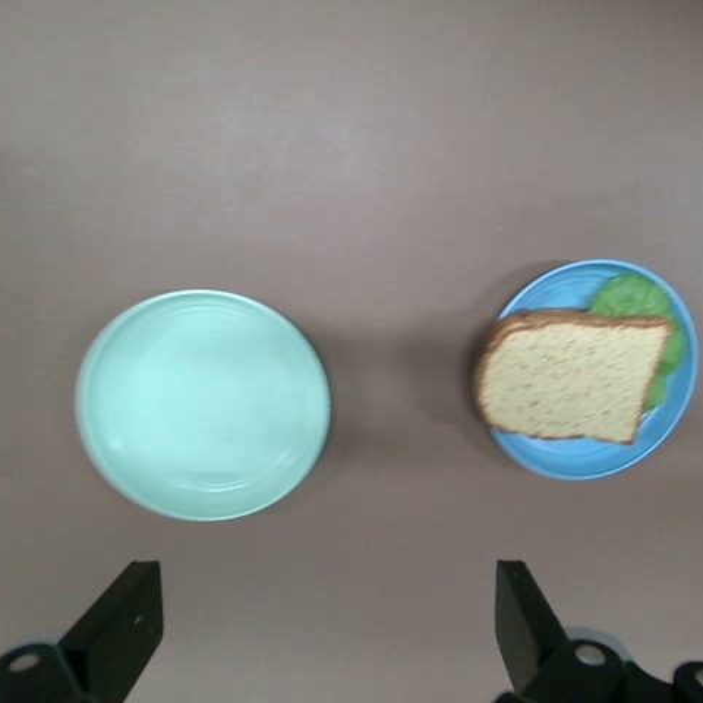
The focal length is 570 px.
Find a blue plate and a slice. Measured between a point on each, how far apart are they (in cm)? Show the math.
Blue plate: pixel (204, 391), depth ≈ 48.0 cm
Slice: pixel (561, 374), depth ≈ 47.0 cm
Offset across the image ≈ 30.0 cm
Depth offset = 48.0 − 47.0 = 1.0 cm
Straight-line distance = √(offset across the image² + depth offset²) = √(30.0² + 1.0²) = 30.0 cm
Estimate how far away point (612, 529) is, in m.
0.56
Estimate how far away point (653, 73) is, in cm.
46.6
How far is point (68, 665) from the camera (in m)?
0.11
